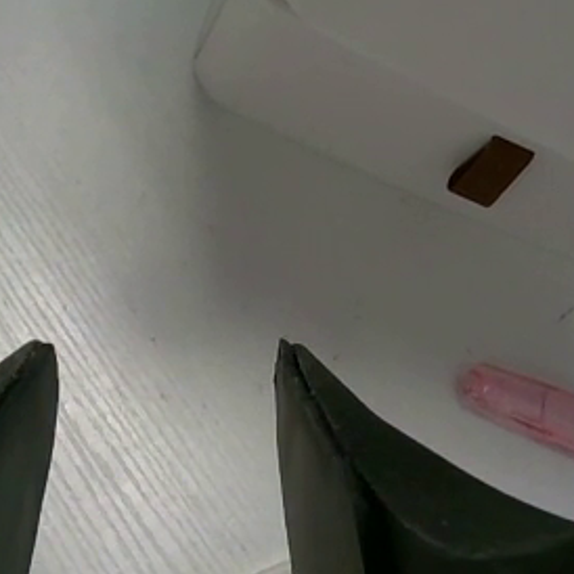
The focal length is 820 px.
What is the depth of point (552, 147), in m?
0.234
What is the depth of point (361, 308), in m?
0.371
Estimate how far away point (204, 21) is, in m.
0.400
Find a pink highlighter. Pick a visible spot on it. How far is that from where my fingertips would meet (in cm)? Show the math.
Where the fingertips would meet: at (164, 363), depth: about 14.9 cm
Pink highlighter: at (541, 411), depth: about 36.8 cm
Ahead = object depth - fingertip depth = 36.8 - 14.9 = 21.9 cm
Right of the fingertips: about 16.0 cm
Down from the fingertips: about 4.6 cm
Straight-line distance = sqrt(ahead^2 + right^2 + down^2) = sqrt(21.9^2 + 16.0^2 + 4.6^2) = 27.5 cm
